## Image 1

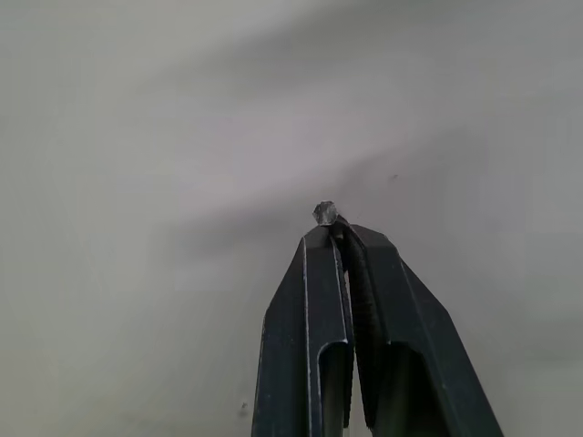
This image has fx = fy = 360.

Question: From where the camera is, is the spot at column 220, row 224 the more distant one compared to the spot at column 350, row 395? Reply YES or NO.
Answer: YES.

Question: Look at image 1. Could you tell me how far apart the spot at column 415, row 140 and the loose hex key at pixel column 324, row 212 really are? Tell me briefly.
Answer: Around 3.8 centimetres.

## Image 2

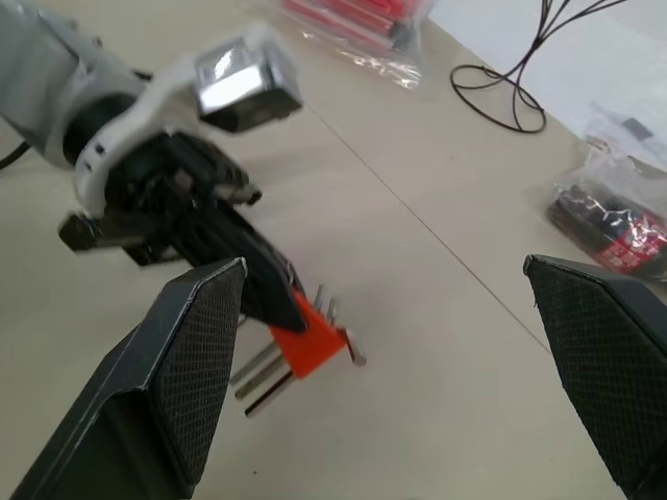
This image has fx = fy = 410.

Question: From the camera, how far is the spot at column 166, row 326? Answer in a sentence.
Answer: I'd say 6.7 centimetres.

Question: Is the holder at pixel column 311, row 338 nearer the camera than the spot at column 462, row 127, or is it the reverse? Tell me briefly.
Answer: Closer: the holder at pixel column 311, row 338

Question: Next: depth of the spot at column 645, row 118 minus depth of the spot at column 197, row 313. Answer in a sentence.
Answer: The spot at column 645, row 118 is farther by 46.5 centimetres.

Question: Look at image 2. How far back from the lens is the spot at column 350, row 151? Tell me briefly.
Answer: Estimated at 43.7 centimetres.

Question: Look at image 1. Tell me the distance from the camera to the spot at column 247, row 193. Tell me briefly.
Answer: Around 11.0 centimetres.

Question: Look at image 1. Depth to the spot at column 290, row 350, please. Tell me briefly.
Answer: Around 5.9 centimetres.

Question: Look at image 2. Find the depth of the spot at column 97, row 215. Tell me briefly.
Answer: Estimated at 18.2 centimetres.

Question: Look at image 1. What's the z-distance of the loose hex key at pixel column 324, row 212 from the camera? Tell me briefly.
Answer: 10.0 centimetres or so.

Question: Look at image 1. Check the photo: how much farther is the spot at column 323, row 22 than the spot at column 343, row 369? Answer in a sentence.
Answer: That's about 5.4 centimetres.

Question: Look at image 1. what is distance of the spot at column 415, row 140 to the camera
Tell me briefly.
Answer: 11.0 centimetres or so.

